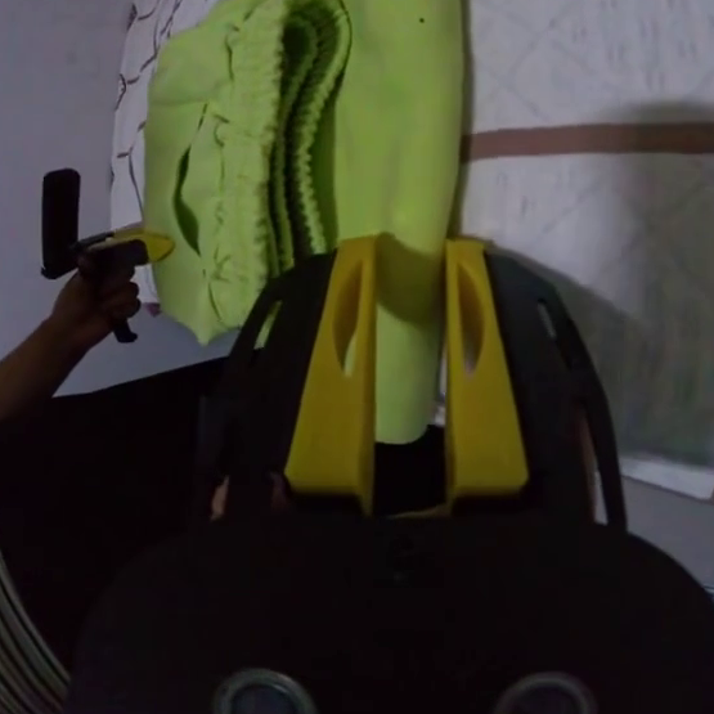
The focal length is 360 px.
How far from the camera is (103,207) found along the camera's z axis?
0.633 metres

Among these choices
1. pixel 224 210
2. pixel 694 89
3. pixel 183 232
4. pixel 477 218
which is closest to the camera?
pixel 694 89

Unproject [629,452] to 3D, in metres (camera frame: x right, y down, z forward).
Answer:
(0.085, 0.034, 0.094)

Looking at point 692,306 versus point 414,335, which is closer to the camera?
point 692,306

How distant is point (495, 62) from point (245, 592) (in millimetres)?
155

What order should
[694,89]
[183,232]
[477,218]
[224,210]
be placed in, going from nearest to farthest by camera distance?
[694,89] → [477,218] → [224,210] → [183,232]

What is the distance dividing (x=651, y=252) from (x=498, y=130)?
0.064 metres

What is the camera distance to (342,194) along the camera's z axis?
14.6 cm

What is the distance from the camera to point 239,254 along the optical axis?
6.04 inches

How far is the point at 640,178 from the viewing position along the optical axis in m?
0.071

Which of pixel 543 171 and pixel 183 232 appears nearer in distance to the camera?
pixel 543 171

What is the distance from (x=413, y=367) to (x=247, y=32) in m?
0.163

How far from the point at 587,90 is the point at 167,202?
10.12 inches

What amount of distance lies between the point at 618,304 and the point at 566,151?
0.049m

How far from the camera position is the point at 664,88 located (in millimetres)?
56

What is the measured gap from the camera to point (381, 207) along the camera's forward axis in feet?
0.422

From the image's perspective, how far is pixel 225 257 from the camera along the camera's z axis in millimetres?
168

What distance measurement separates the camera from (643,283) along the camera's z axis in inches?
3.09

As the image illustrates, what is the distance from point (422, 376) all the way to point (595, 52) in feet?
0.435

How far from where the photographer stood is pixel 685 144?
0.058 metres

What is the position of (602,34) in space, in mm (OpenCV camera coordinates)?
(71, -94, 61)

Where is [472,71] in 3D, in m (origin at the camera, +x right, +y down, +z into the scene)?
(0.039, -0.100, 0.097)

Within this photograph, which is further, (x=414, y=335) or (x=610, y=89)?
(x=414, y=335)
